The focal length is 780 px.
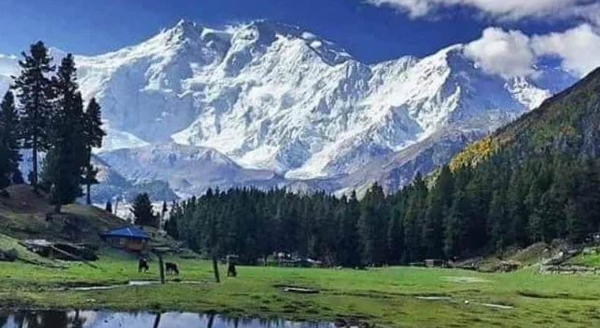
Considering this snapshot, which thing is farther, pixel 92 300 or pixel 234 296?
pixel 234 296

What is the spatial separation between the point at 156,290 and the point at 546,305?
101 feet

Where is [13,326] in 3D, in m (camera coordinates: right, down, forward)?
(-13.71, 7.79, 37.23)

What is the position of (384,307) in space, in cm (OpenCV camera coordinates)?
(613, 1041, 5656)

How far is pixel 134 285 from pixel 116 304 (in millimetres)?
13596

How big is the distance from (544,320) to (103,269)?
4428 centimetres

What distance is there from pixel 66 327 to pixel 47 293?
41.4ft

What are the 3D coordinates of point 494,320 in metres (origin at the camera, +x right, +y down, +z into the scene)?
(12.66, 10.19, 50.91)

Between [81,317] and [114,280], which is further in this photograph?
[114,280]

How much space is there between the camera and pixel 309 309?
172ft

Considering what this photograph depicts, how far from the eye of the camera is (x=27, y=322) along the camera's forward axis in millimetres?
38604

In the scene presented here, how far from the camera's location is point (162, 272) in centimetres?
6637

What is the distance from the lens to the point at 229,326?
44.4 meters

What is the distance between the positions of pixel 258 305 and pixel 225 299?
12.9 feet

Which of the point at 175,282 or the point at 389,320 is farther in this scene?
the point at 175,282

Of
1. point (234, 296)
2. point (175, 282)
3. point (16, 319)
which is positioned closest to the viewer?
point (16, 319)

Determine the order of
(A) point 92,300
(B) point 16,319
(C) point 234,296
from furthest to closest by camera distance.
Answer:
1. (C) point 234,296
2. (A) point 92,300
3. (B) point 16,319

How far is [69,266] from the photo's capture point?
75636 millimetres

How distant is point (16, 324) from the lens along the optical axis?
3770 cm

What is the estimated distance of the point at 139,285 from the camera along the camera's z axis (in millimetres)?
62050

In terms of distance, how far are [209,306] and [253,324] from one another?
6.26 m

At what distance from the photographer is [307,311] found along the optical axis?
5150cm

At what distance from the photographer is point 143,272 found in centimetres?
7958
